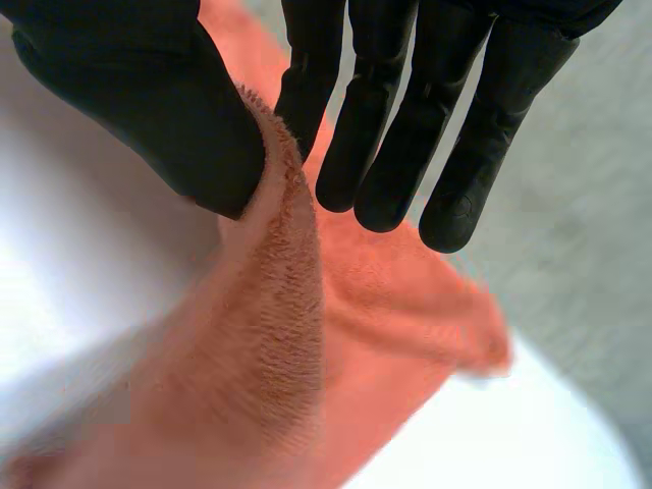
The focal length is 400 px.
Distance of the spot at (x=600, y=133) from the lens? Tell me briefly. Around 52.0 cm.
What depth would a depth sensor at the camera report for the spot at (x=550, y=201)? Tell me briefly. 55.5 cm, roughly.
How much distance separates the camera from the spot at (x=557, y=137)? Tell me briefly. 54.0 cm from the camera.
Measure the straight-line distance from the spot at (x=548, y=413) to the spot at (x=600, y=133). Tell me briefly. Straight line: 37.6 cm.
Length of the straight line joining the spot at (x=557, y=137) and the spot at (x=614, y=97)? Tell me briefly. Roughly 7.6 cm.
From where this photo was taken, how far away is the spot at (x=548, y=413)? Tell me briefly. Somewhere near 53.2 cm.
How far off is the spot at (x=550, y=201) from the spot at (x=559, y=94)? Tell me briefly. Approximately 14.3 cm.
